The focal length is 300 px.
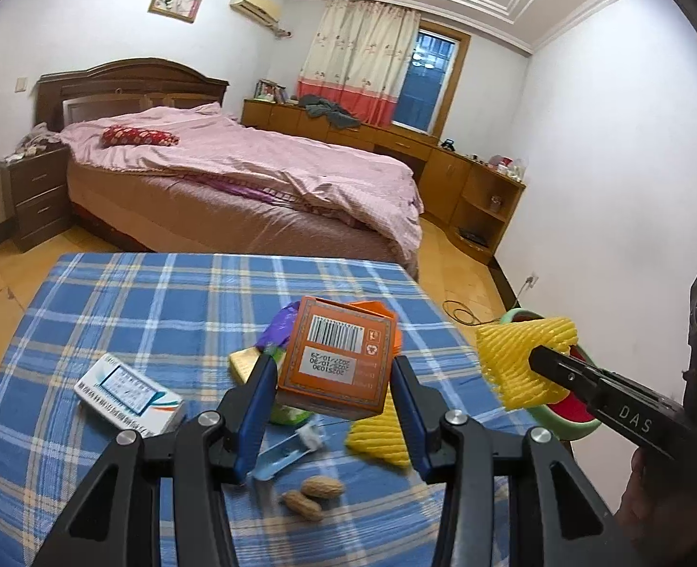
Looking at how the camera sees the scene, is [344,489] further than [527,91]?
No

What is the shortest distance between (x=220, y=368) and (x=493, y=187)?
2801mm

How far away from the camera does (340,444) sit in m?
0.21

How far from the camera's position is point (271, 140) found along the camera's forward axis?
1811 mm

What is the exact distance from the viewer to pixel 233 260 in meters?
0.39

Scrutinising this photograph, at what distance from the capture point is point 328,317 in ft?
0.39

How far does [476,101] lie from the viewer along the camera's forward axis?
272.9 centimetres

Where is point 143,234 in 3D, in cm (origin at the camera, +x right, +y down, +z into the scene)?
(-87.5, -21.2, 102.8)

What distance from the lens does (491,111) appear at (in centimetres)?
272.2

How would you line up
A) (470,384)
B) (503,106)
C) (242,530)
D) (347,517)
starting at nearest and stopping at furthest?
1. (242,530)
2. (347,517)
3. (470,384)
4. (503,106)

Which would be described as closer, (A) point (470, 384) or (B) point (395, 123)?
(A) point (470, 384)

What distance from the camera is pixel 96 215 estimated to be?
3.444ft

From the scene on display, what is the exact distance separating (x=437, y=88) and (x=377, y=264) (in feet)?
11.33

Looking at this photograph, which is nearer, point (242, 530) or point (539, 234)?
point (242, 530)

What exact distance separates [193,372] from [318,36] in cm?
396.7

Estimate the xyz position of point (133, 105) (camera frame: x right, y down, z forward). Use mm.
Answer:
(-1566, -1329, 1429)

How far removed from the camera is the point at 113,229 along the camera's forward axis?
3.545ft

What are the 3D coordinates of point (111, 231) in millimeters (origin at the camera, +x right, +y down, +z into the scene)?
(-1166, -264, 1089)

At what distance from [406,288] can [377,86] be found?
3314 millimetres

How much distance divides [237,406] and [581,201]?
181.8 cm

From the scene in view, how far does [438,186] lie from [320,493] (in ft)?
10.12

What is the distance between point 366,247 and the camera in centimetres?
88.0

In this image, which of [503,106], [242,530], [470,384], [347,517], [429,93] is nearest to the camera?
[242,530]
